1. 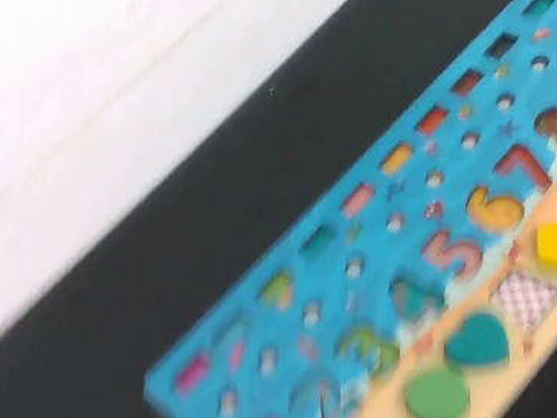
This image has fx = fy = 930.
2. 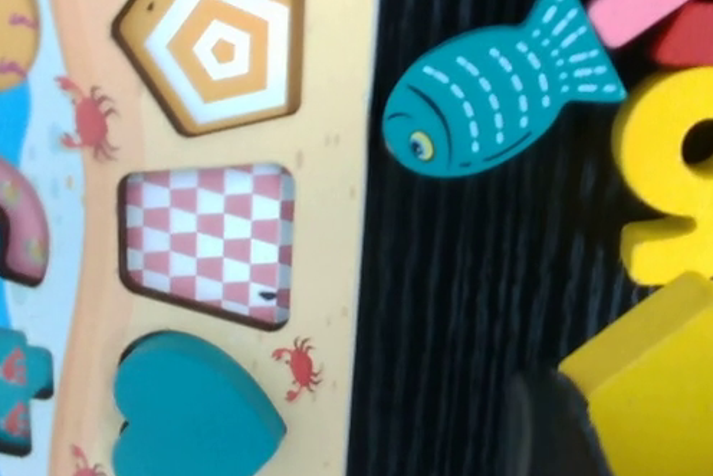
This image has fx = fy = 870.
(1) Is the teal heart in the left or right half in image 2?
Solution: left
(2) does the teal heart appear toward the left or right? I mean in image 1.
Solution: right
